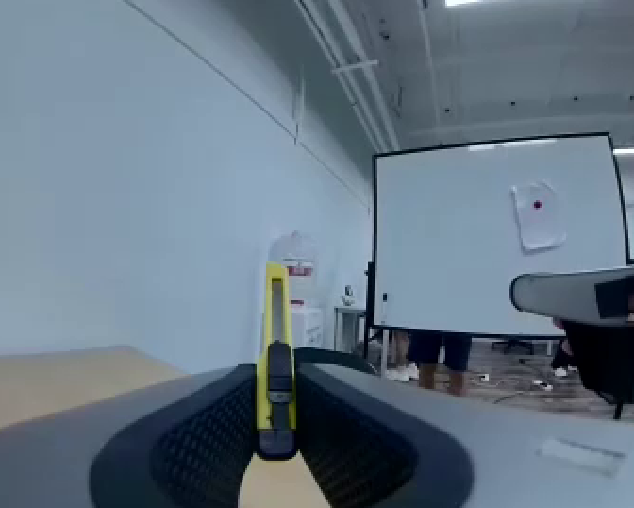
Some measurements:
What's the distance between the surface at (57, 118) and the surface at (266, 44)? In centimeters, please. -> 153.6 cm or so.
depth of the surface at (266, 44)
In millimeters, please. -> Maybe 1633 mm.
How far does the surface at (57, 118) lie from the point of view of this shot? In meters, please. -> It's roughly 0.587 m from the lens.
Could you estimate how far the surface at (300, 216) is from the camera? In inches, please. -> I'd estimate 82.4 in.
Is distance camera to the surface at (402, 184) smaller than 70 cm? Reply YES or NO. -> NO
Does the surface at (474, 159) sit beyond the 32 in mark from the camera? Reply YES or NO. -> YES
